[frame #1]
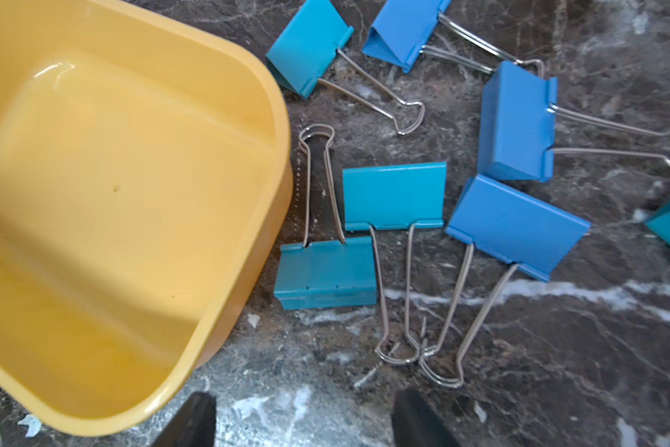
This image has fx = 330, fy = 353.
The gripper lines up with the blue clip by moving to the right.
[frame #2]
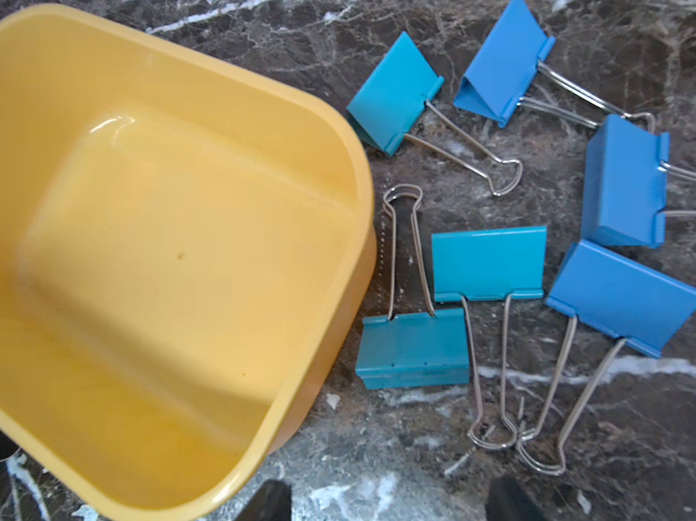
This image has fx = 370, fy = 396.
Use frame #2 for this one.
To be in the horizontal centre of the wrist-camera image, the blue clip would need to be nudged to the left.
